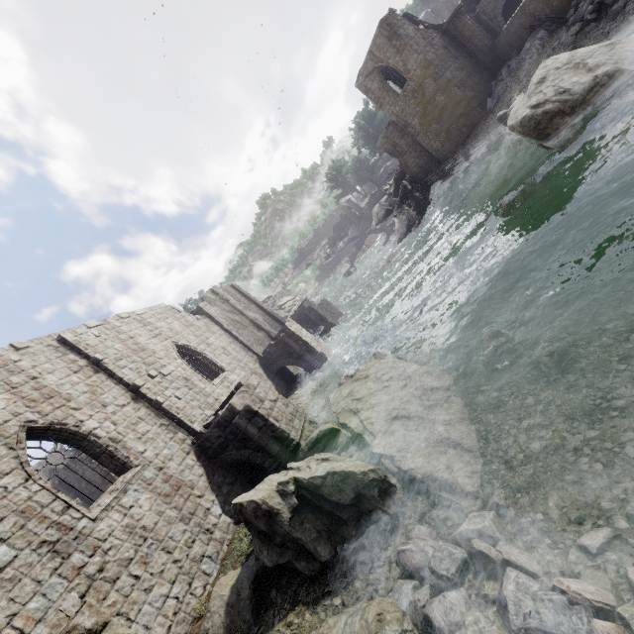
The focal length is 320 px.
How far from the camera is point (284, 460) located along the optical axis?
11781 mm

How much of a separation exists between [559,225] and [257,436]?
13534mm

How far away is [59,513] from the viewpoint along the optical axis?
794 cm

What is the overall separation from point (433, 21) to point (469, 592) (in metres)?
76.8

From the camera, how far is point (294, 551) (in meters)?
7.05

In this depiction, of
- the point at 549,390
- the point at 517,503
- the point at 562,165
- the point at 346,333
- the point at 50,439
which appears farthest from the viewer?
the point at 346,333

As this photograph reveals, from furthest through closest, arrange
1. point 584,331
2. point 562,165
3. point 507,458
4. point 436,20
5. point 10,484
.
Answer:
1. point 436,20
2. point 562,165
3. point 10,484
4. point 584,331
5. point 507,458

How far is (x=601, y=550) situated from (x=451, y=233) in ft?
67.3

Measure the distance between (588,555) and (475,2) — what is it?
4185cm

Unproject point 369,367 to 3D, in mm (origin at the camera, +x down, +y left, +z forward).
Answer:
(1991, -2070, 12617)

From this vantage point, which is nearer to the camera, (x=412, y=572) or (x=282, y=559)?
(x=412, y=572)

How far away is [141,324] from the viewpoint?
1652cm

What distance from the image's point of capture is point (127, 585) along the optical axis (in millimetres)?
7641

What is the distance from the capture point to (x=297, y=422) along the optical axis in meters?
12.9

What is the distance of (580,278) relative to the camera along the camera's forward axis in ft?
28.7

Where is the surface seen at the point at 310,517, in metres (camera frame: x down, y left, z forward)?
(4.55, 0.15, 7.19)

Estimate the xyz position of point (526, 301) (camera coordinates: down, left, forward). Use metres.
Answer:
(-0.48, -6.50, 9.84)

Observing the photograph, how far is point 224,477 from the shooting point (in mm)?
12055

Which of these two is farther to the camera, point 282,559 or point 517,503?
point 282,559

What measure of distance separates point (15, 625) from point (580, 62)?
975 inches

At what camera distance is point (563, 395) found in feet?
21.1

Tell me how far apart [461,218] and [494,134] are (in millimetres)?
6693

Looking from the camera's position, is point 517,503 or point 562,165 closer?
point 517,503
